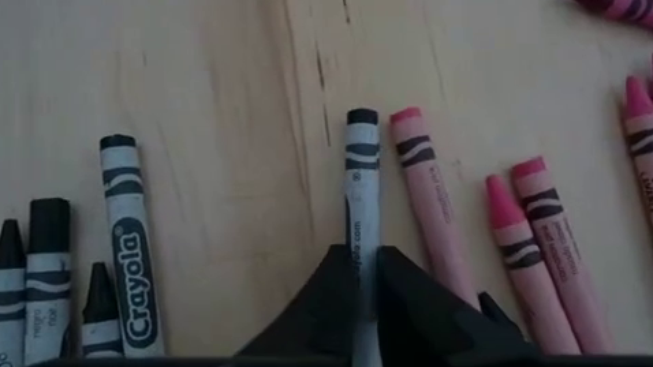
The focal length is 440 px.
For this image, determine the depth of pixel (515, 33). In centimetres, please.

Maybe 12.6 centimetres.

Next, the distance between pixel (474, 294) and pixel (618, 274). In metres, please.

Approximately 0.042 metres.

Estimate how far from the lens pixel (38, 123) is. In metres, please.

It's 0.109 metres away.

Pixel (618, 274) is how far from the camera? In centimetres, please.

Approximately 11.8 centimetres.

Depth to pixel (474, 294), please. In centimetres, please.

11.0 centimetres or so.

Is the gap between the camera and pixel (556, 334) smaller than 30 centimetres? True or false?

true

